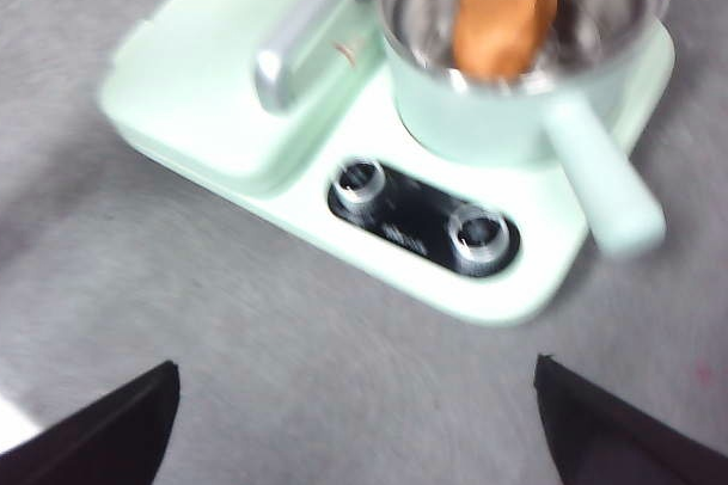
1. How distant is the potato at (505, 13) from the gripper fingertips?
approx 10.0 inches
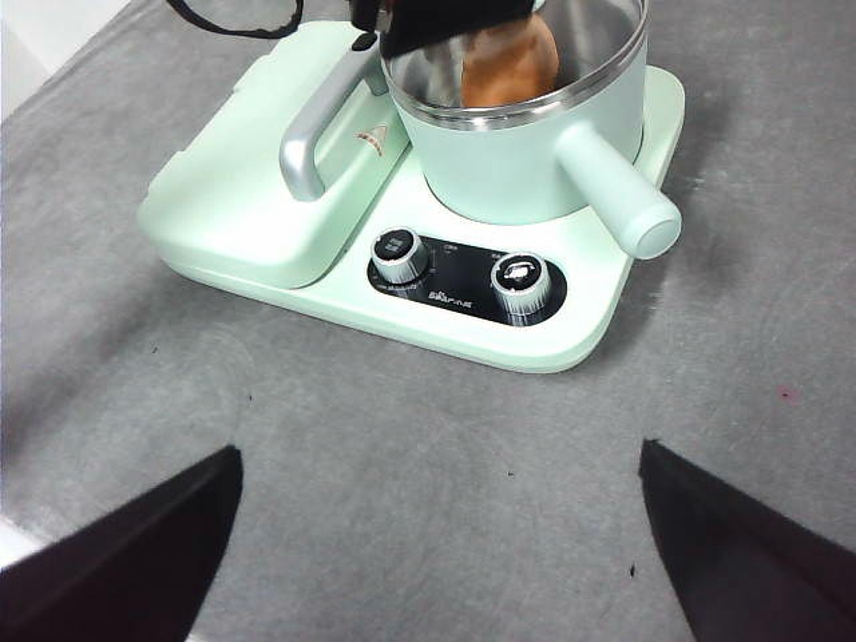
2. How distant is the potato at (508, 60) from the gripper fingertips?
approx 11.9 inches
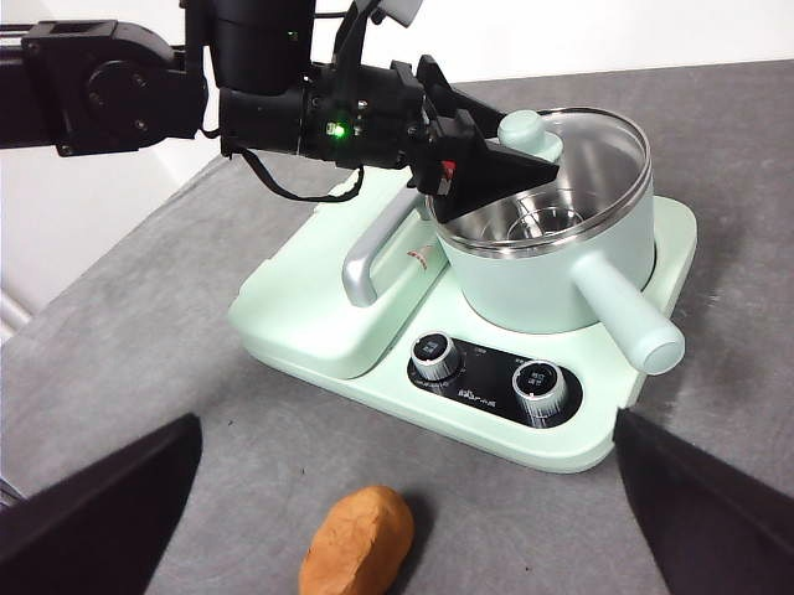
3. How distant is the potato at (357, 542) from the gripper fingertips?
approx 10.8 inches
